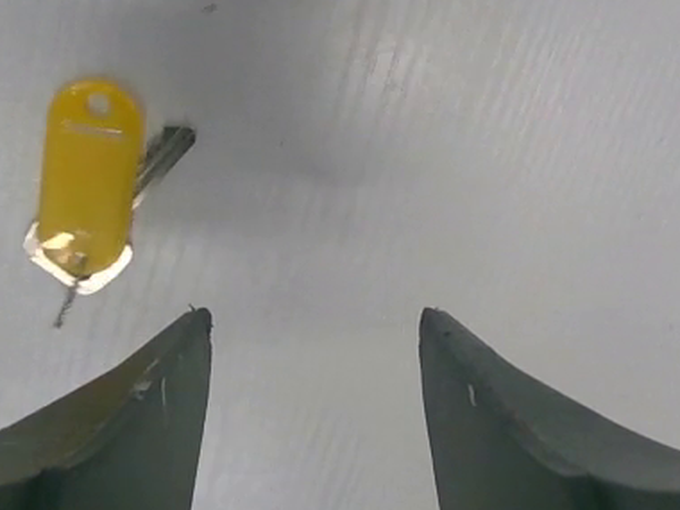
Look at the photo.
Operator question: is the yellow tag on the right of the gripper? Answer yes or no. no
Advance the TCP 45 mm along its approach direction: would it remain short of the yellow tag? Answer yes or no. no
